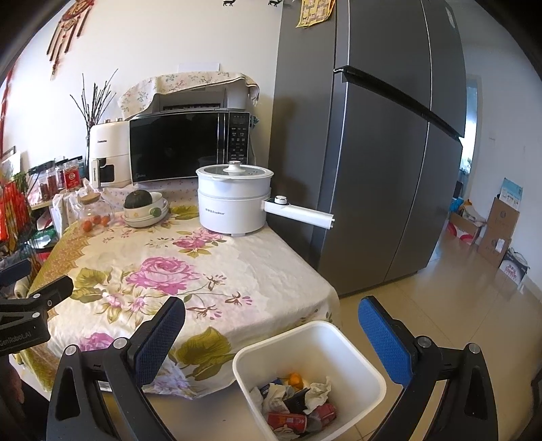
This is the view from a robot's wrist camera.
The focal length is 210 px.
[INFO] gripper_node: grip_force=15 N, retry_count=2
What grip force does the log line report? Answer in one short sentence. The log line reports a grip force of 15 N.
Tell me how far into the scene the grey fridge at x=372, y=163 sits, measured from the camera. Roughly 20.9 inches.
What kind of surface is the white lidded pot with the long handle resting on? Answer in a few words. A table with a flowered tablecloth
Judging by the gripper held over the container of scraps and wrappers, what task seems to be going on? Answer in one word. Cleaning
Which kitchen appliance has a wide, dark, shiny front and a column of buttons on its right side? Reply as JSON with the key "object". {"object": "microwave"}
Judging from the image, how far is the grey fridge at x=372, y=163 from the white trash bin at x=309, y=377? Roughly 24.7 inches.
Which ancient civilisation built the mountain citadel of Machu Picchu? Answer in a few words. The Inca civilisation
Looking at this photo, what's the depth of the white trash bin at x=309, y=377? Roughly 18.6 inches.
